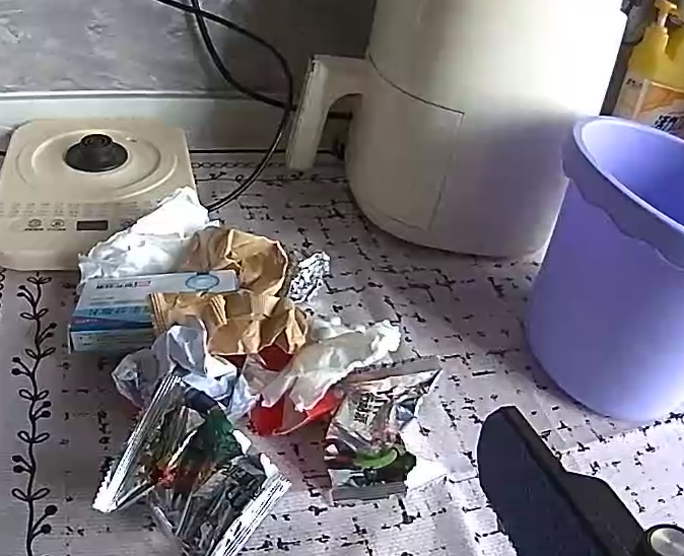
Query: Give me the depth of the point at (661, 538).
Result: Approximately 0.078 m.
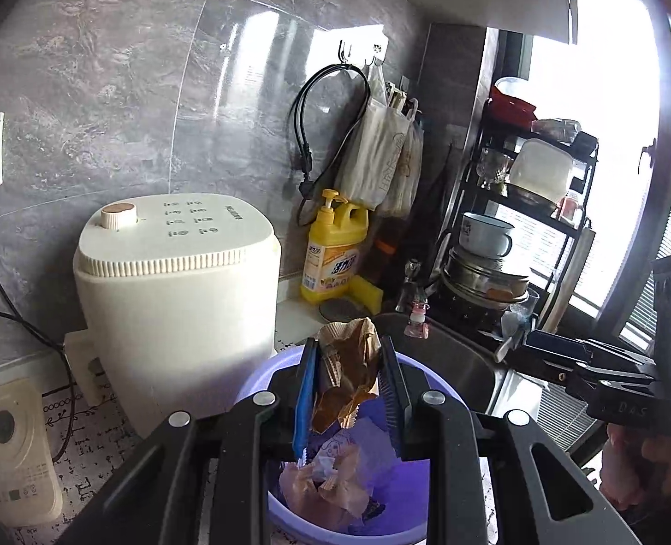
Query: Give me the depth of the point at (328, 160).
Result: Approximately 0.540 m.
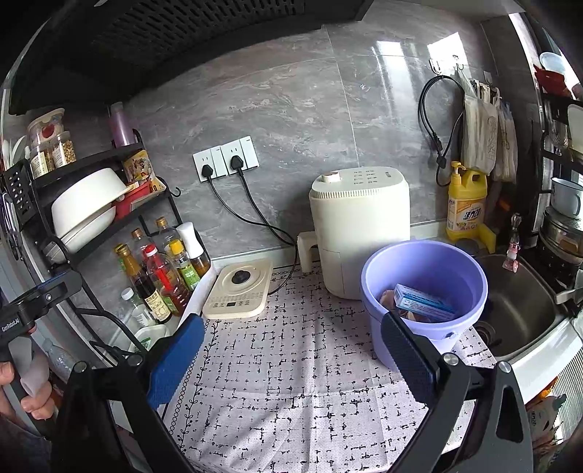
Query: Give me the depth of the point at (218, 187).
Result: Approximately 0.596 m.
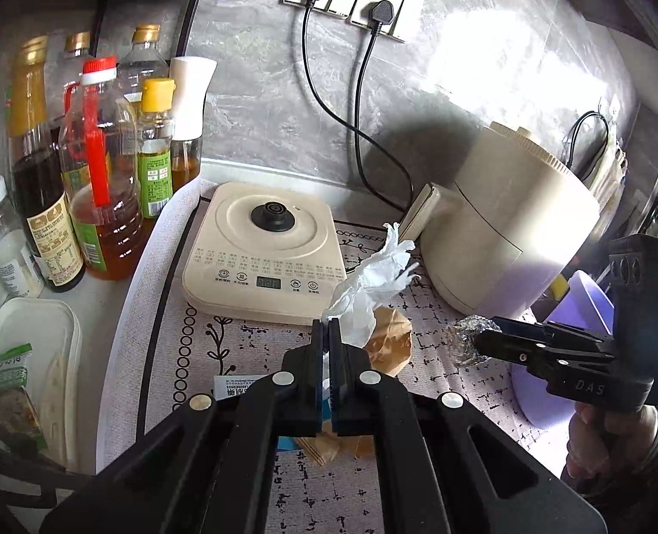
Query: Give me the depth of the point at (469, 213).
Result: Approximately 0.307 m.
